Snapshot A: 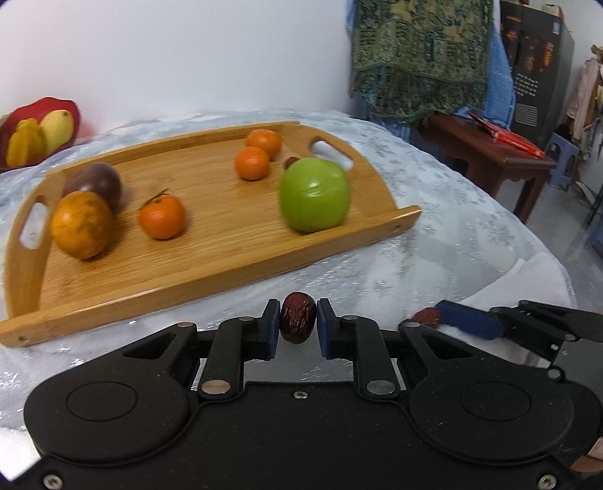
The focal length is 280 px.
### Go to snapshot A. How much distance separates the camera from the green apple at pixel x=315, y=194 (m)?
That's 0.202 m.

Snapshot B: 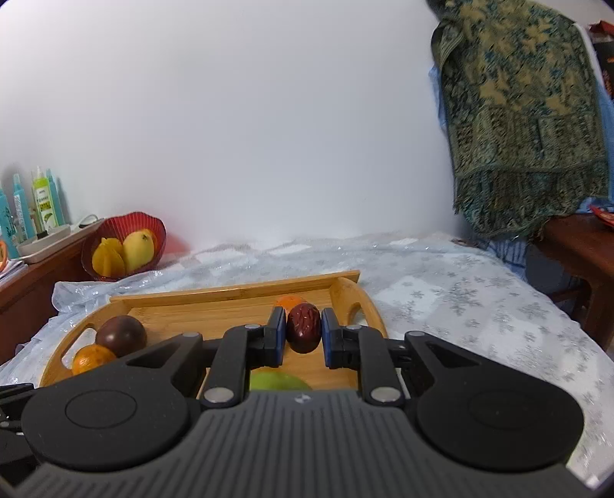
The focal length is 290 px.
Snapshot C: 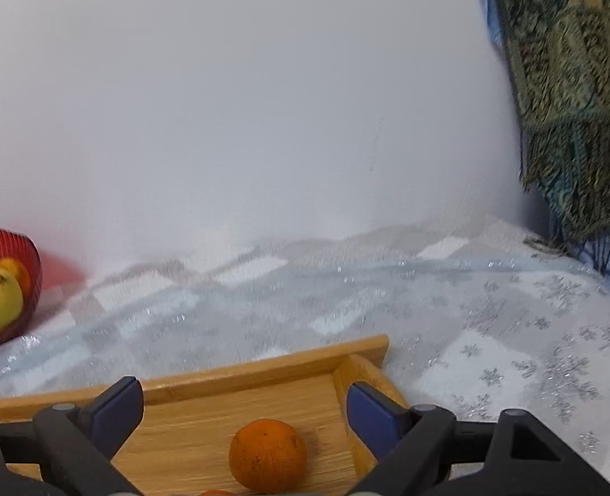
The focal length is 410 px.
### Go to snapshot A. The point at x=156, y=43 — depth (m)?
Around 0.469 m.

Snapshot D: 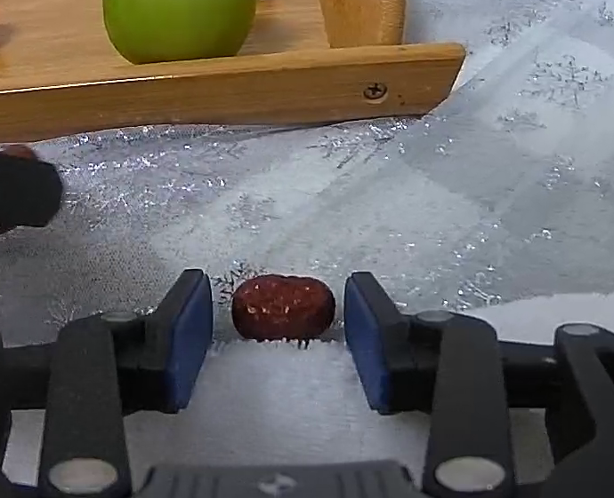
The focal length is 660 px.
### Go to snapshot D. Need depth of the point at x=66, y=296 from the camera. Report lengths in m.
Approximately 0.183 m.

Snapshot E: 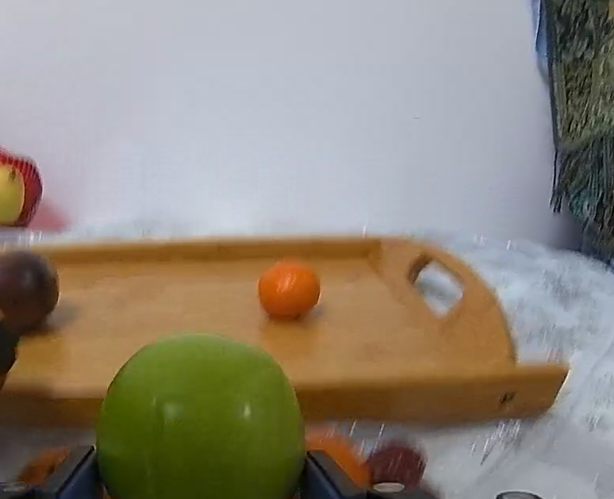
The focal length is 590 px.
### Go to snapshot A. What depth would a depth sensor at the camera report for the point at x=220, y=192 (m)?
It's about 0.272 m away.

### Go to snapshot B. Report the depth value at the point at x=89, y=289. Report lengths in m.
The point at x=89, y=289 sits about 0.424 m away.

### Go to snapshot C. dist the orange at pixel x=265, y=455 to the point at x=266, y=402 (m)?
About 0.074 m.

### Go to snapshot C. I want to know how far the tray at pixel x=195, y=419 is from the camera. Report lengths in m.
The camera is 0.258 m from the tray at pixel x=195, y=419.

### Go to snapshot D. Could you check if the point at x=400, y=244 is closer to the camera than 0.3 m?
yep

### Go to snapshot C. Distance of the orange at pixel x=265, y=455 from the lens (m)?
Roughly 0.192 m.

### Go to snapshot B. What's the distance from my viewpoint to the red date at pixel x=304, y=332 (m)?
Close to 0.122 m.

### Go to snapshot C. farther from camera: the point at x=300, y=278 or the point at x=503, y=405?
That would be the point at x=300, y=278.

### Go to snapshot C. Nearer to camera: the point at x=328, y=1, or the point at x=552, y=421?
The point at x=552, y=421 is closer.

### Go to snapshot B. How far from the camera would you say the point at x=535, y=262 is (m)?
About 0.495 m from the camera.

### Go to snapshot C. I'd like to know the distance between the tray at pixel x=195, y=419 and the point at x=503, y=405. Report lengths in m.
About 0.211 m.

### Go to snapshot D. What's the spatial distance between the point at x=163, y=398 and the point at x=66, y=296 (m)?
They're about 0.101 m apart.

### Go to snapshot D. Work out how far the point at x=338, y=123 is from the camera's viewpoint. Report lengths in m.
Somewhere near 0.235 m.

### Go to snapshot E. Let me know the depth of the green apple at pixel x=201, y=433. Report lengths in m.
It's roughly 0.107 m from the lens.

